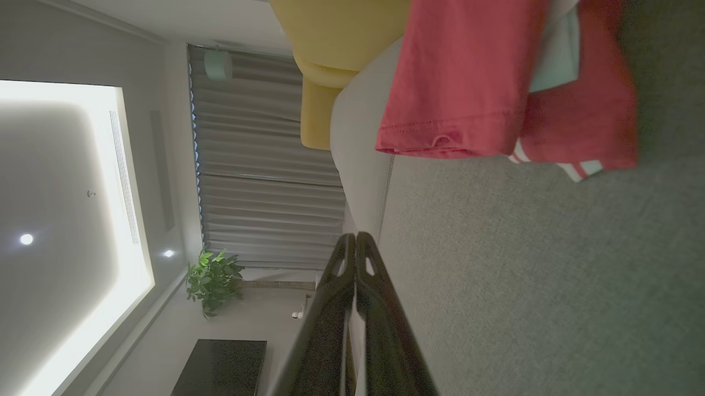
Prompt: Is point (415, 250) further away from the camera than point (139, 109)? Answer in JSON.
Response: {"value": false}

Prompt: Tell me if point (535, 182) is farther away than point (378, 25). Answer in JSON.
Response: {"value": false}

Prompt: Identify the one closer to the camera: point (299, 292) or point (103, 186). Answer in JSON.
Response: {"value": "point (103, 186)"}

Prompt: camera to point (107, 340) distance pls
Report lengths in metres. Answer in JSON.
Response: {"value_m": 2.40}

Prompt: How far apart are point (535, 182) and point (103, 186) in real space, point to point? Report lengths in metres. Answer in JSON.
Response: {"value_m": 3.03}

